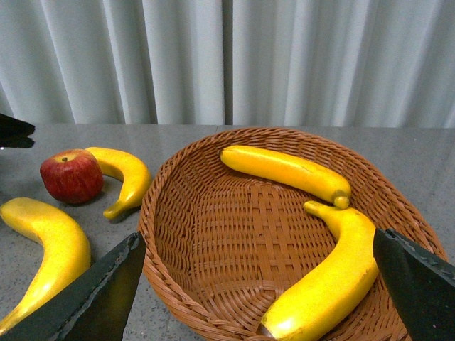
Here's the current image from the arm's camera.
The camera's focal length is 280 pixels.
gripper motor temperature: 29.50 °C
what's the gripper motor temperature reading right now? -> the gripper motor temperature is 29.50 °c.
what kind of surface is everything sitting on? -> it's all on a grey, speckled surface with a pale curtain-like backdrop behind it.
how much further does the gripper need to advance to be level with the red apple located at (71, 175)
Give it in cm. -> About 22.4 cm along the axis.
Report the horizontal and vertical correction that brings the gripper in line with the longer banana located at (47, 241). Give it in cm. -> About 18.2 cm to the left and 12.1 cm down.
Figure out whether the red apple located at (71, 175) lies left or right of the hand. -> That's left.
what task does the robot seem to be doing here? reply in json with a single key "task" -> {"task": "sorting fruit into or out of a wicker basket"}
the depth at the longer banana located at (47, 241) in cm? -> It's roughly 26.9 cm from the lens.
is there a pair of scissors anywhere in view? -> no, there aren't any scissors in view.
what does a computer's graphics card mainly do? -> it mainly handles drawing images and video for the screen.
